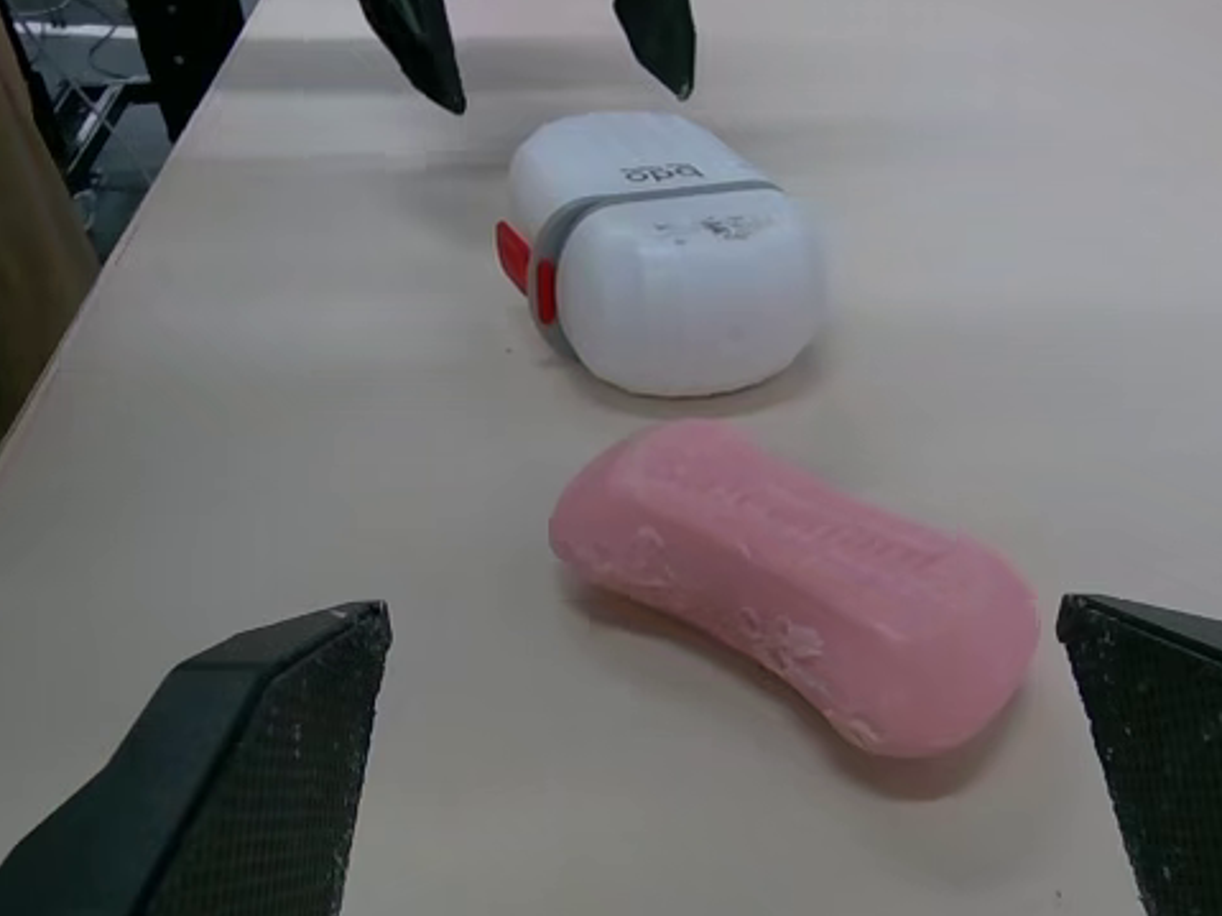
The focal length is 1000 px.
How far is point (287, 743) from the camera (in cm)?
7.5
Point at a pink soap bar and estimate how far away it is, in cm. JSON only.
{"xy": [894, 621], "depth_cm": 16.0}
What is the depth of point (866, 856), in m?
0.14
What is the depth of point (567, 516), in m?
0.19
